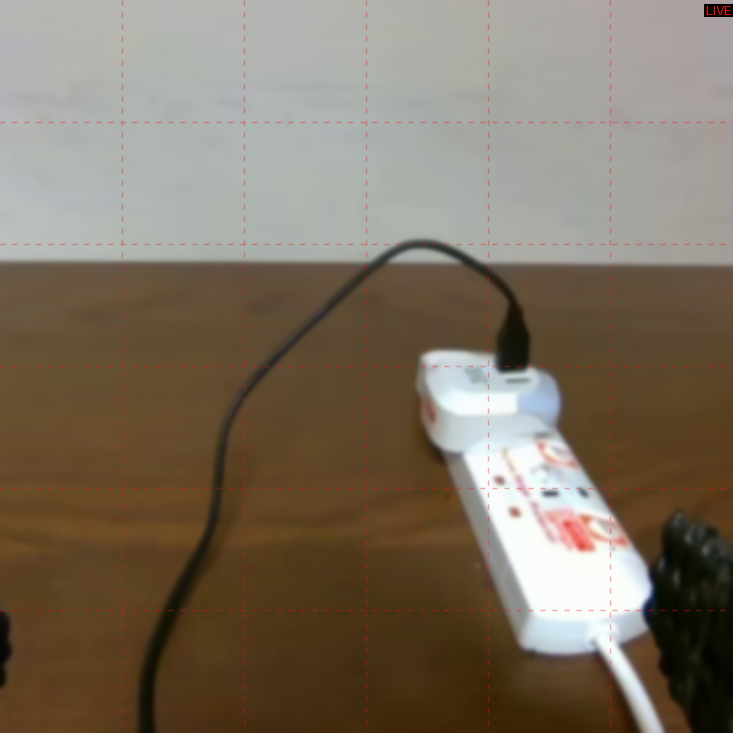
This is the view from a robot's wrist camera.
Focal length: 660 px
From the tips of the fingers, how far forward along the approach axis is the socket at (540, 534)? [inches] approx. 6.5 inches
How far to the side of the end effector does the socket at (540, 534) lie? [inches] right: 4.1 inches
